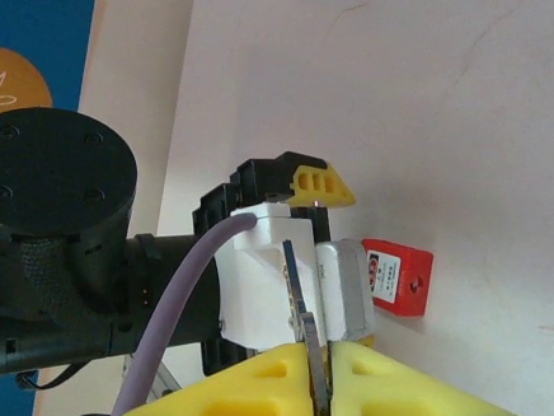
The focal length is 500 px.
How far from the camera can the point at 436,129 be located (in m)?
0.30

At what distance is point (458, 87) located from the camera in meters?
0.29

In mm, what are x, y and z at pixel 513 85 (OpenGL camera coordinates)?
(126, 65, -253)

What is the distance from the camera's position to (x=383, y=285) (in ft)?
0.98

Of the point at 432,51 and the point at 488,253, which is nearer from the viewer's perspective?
the point at 488,253

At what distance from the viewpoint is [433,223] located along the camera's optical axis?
0.29 meters

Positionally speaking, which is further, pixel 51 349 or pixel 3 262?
pixel 51 349

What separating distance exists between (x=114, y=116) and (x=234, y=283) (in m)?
0.60

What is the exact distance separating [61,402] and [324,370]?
2.737 ft

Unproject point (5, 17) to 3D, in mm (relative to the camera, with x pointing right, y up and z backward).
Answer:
(-363, 257, -687)

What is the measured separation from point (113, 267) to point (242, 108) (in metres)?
0.38

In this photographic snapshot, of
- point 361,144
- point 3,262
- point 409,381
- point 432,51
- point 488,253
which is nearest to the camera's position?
point 409,381

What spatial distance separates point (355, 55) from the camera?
1.245 ft

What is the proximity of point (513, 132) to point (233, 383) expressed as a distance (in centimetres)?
22.7

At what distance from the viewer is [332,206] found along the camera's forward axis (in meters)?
0.31

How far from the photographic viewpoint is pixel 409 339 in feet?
0.98

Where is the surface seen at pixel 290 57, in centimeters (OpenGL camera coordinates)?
(1.3, 14.2, -46.9)

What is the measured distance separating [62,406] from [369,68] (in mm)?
713

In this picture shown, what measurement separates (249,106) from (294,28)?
10.1cm

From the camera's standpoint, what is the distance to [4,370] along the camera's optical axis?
0.721 feet

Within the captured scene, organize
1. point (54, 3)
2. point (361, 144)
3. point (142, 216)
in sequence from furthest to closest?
point (142, 216), point (54, 3), point (361, 144)

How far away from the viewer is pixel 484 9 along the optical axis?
0.28 m

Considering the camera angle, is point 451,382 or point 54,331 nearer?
point 54,331
